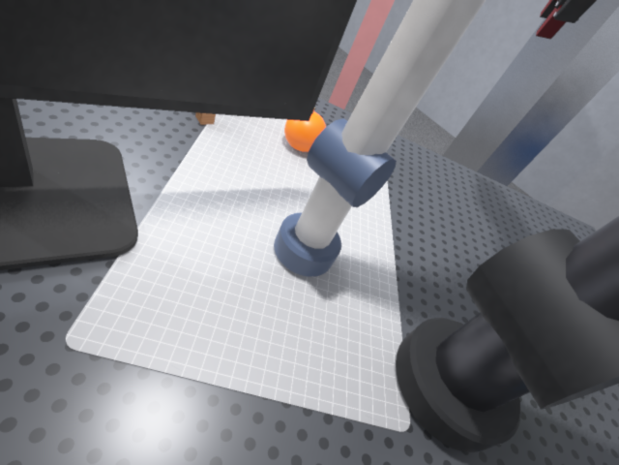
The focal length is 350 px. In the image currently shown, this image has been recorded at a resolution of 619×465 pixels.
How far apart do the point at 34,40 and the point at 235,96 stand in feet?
0.514

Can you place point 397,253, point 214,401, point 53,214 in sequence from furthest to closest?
point 397,253, point 53,214, point 214,401

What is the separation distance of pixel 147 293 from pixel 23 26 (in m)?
0.216

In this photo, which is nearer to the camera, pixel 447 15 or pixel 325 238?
pixel 447 15

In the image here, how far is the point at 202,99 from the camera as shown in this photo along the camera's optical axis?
1.105 ft

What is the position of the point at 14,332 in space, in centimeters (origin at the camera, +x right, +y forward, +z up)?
(-22.1, 26.6, -7.5)

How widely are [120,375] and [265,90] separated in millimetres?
285

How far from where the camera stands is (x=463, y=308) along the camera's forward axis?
45.9 cm

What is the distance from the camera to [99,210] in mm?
350

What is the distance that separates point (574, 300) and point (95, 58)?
1.271 feet

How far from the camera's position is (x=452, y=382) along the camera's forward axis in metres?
0.320

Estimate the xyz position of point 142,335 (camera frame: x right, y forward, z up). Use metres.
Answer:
(-0.139, 0.296, -0.086)

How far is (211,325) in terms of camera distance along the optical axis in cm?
32.2

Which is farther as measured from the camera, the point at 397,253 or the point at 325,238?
the point at 397,253

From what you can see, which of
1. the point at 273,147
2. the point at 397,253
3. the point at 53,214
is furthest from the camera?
the point at 273,147

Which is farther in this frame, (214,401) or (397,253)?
(397,253)

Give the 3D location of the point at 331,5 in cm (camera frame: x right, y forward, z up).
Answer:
(2.0, 32.0, 20.5)

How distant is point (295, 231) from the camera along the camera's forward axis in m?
0.392

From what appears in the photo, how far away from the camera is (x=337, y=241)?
404 millimetres

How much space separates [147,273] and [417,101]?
0.927 ft

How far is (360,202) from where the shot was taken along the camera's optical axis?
1.090ft

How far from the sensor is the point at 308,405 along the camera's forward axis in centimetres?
30.5

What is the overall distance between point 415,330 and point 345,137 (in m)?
0.206
